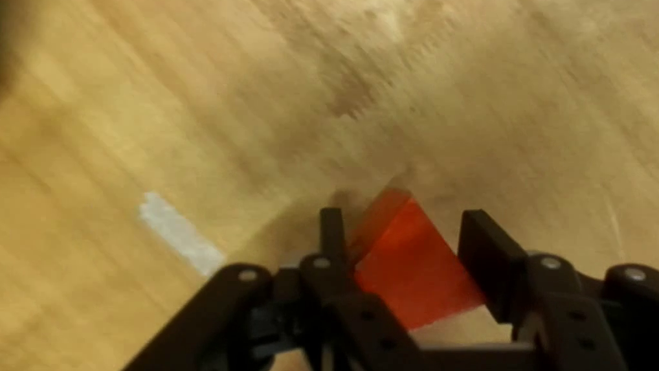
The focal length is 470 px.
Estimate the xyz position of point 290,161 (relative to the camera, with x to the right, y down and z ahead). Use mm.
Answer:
(-16, -10, 195)

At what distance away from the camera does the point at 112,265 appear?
20.1cm

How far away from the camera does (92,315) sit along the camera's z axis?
20.3 centimetres

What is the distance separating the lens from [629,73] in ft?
0.627

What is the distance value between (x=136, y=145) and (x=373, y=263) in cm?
11.0

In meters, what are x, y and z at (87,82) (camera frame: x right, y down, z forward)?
(-0.099, -0.042, 0.193)

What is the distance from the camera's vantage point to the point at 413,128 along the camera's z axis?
193mm

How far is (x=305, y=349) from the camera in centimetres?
12.1

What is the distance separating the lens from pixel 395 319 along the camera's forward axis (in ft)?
0.310

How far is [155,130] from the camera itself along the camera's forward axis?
0.195m

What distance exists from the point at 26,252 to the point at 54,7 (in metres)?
0.102

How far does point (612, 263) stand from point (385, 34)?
13.3cm

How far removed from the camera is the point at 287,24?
19.0cm

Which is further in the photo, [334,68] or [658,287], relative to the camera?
[334,68]

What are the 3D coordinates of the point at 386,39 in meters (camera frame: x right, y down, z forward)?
(0.022, -0.057, 0.190)

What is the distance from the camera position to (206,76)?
192mm

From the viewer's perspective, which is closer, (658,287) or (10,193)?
(658,287)

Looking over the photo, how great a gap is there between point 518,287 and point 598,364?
0.043m

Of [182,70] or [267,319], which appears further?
[182,70]

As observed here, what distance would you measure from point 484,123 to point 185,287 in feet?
0.466

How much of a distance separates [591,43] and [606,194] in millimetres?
61
